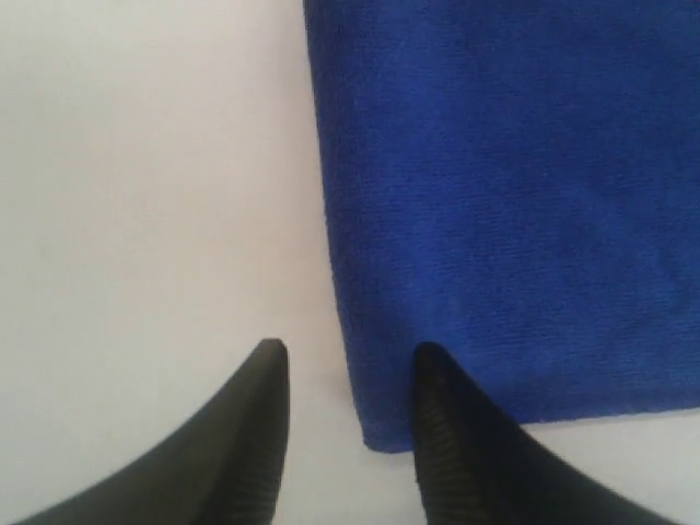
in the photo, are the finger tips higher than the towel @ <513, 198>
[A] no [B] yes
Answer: A
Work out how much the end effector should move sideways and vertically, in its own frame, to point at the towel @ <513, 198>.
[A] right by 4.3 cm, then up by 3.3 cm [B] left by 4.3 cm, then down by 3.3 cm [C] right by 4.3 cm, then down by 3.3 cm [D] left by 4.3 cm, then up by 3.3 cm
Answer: A
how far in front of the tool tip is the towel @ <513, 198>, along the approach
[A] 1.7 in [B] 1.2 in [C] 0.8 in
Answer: B
